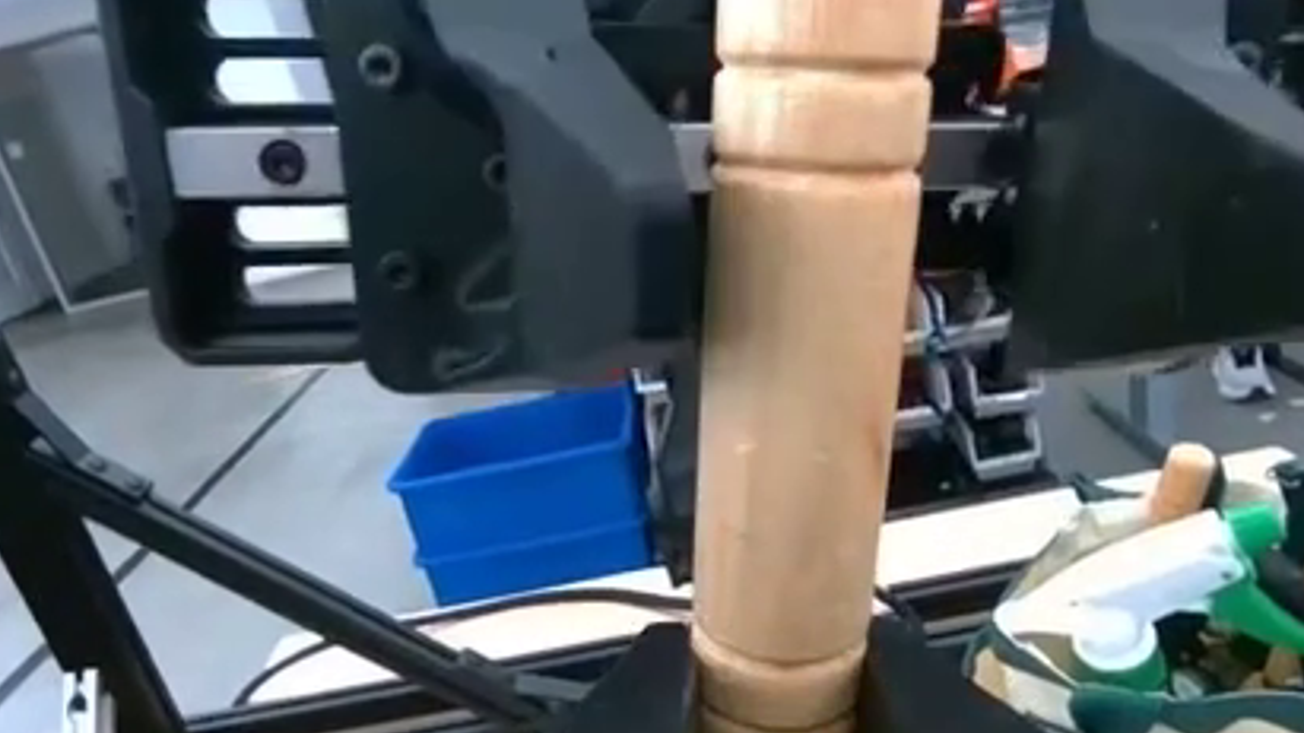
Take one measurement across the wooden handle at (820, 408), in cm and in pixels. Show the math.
True span ≈ 1.6 cm
Edges: (701, 401), (894, 413)
Apparent span = √((894 − 701)² + (413 − 401)²) = 193 px
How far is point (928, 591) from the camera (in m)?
0.619
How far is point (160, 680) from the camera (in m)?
0.596
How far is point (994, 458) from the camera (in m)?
2.296
